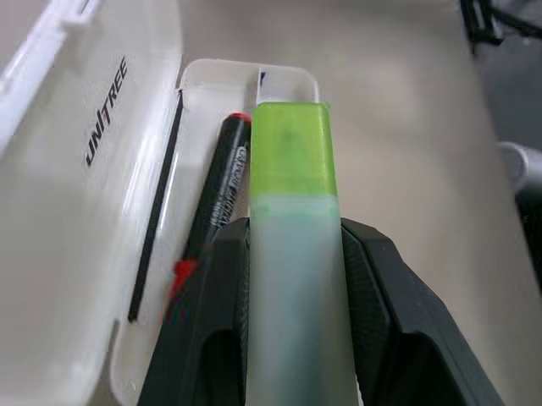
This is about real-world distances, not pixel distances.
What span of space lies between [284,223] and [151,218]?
103 mm

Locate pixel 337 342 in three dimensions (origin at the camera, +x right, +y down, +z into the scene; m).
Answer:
(0.015, 0.031, 0.074)

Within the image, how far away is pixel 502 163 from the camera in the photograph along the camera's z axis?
0.202 metres

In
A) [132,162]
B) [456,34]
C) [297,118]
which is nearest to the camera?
[297,118]

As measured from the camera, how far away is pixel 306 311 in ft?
0.249

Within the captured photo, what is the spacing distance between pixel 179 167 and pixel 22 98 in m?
0.104

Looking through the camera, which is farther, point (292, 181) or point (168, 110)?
point (168, 110)

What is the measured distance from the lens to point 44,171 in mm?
96

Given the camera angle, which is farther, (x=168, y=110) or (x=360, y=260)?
(x=168, y=110)

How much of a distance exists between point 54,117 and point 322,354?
0.319ft

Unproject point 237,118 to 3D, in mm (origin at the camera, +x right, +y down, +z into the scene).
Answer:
(-19, -49, 189)

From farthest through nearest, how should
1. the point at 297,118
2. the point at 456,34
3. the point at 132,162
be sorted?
the point at 456,34
the point at 132,162
the point at 297,118

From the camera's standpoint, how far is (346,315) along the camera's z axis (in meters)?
0.077

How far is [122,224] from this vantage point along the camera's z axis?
15.2cm

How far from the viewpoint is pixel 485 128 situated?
0.217 meters

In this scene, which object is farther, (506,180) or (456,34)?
(456,34)

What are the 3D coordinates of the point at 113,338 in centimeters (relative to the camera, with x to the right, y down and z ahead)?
(-6.6, 5.7, 13.9)

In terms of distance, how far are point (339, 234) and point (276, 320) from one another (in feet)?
0.090

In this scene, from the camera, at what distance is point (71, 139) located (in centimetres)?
10.6

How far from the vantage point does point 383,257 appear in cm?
7.1

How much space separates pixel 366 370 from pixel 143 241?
127 millimetres

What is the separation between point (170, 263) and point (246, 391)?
98 mm

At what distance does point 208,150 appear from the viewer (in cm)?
19.0
